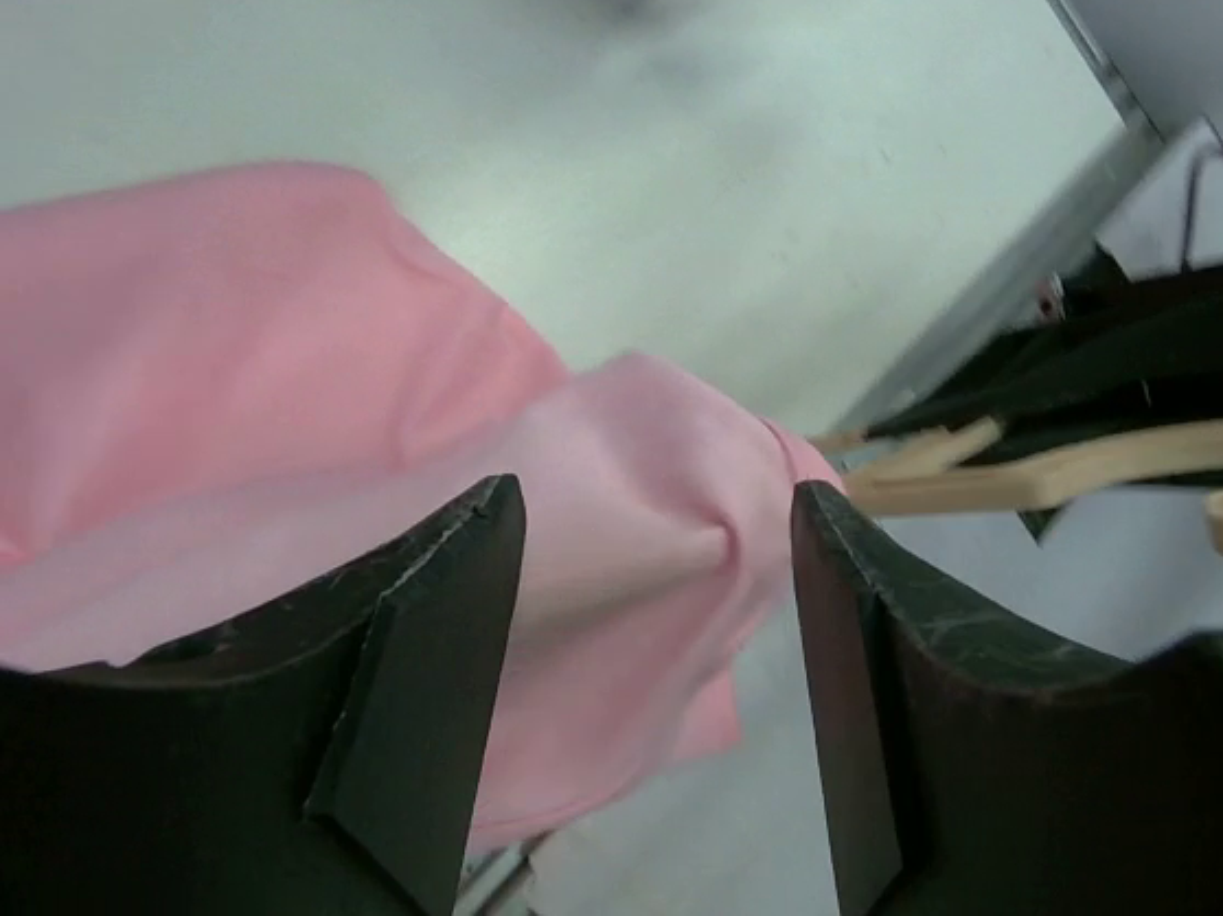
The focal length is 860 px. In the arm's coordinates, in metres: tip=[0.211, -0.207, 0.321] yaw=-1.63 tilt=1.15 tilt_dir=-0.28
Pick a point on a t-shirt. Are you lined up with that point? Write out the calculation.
T-shirt: pixel (222, 369)
Going straight down, the gripper lands at: (399, 548)
Offset right in the image ≈ -0.086 m
Offset up in the image ≈ 0.079 m
Image right, in the arm's axes = (cos(yaw), sin(yaw)) = (cos(-1.63), sin(-1.63)) = (-0.059, -0.998)
Image up, in the arm's axes = (-sin(yaw), cos(yaw)) = (0.998, -0.059)
Move = offset right * image right + offset up * image up = -0.086 * (-0.059, -0.998) + 0.079 * (0.998, -0.059) = (0.084, 0.081) m
New position = tip + move = (0.211, -0.207) + (0.084, 0.081) = (0.295, -0.126) m
Length of the move = sqrt(0.084^2 + 0.081^2) = 0.117 m
Lined up (within 0.02 m)? 0.117 >= 0.02, so no
